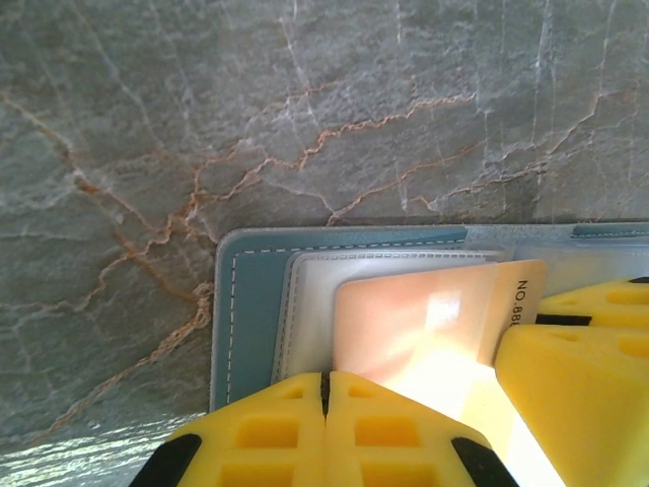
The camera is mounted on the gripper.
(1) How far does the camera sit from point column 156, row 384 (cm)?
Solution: 7.9
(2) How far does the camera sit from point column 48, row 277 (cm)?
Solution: 6.3
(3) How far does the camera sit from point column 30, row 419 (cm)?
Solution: 7.1
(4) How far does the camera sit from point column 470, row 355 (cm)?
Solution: 10.2
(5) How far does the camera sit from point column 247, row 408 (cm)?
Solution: 7.3
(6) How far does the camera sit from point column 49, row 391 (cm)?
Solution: 7.1
